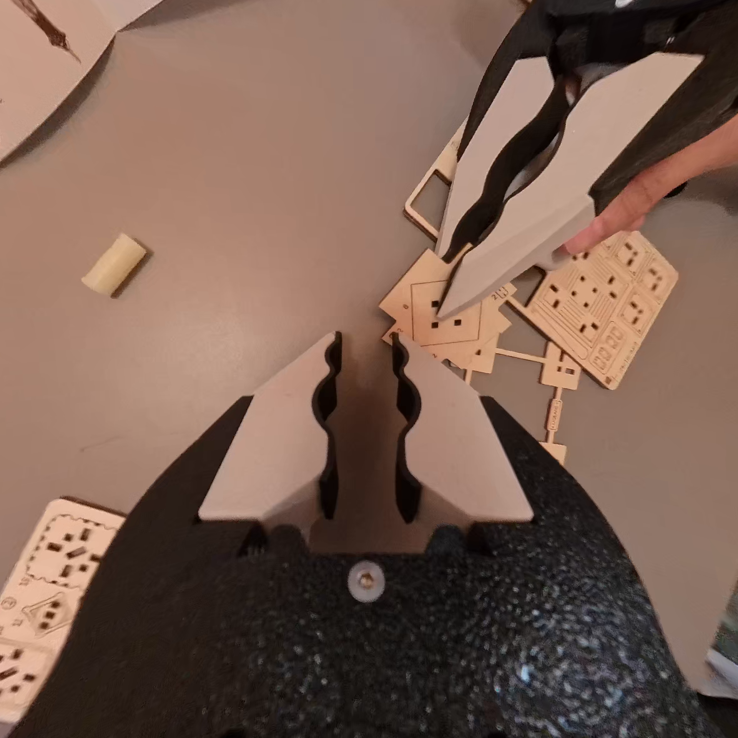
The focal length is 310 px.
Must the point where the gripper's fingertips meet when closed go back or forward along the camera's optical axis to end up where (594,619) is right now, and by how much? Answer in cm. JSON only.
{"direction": "back", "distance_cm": 10.4}

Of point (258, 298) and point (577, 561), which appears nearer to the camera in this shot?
point (577, 561)

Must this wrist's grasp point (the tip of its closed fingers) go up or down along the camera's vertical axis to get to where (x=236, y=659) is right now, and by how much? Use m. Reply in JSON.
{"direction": "down", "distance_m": 0.054}

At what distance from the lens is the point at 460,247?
13.6 centimetres

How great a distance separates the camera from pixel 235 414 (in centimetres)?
8.9

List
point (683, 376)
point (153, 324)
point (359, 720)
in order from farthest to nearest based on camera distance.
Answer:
1. point (683, 376)
2. point (153, 324)
3. point (359, 720)

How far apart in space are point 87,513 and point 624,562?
18.4cm

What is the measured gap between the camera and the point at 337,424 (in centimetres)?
15.7

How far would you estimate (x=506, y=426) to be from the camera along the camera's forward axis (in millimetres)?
86

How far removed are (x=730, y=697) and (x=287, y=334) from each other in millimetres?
526

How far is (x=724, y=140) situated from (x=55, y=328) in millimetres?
264

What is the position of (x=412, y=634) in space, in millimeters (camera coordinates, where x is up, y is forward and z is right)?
(-38, 44, 6)

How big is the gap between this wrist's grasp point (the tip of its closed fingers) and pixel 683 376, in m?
0.219

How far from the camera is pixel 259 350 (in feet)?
0.484

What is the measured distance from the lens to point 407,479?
7.1 cm

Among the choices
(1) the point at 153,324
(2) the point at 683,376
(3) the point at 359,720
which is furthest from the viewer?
(2) the point at 683,376

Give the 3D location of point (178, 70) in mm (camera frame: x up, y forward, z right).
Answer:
(130, 134, -83)

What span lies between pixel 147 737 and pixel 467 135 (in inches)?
7.44

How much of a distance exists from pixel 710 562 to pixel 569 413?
0.169m

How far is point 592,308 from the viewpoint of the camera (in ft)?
0.604

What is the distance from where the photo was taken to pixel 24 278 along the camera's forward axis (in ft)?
0.412

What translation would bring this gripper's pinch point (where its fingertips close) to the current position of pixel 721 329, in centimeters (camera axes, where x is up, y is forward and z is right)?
(1.2, 6.1, 24.3)

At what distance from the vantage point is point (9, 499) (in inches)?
5.02

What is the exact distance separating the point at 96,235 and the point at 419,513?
0.166 meters

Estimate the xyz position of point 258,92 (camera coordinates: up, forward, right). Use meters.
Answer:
(0.127, 0.142, -0.051)

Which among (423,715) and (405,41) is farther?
(405,41)

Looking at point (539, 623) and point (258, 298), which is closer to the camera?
point (539, 623)
